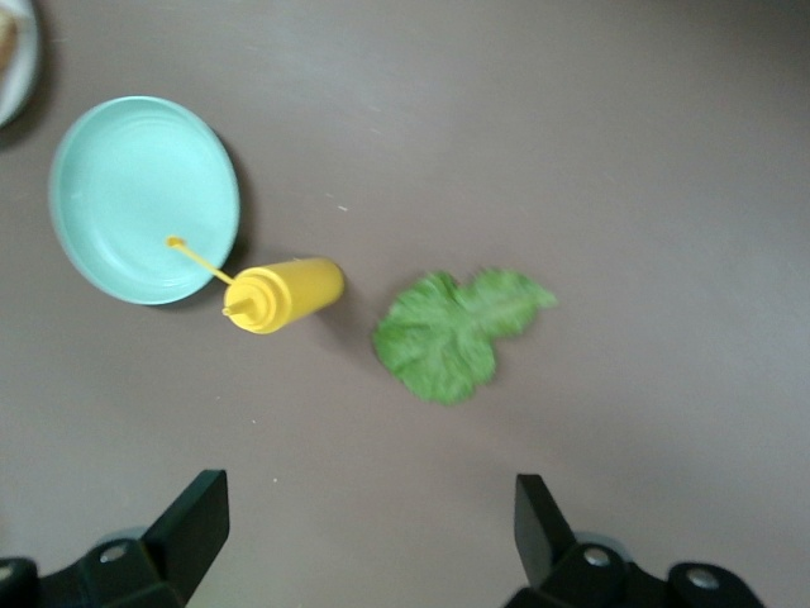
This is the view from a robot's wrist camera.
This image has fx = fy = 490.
(1) If a robot misplaced the leaf @ 439,328 onto the yellow squeeze bottle @ 266,297's location, which direction in the image fixes it, left or right?
Solution: right
(2) Split the photo with one vertical cut so the leaf @ 439,328 and the yellow squeeze bottle @ 266,297 land in different parts: is the leaf @ 439,328 in the left or right part?
Solution: right
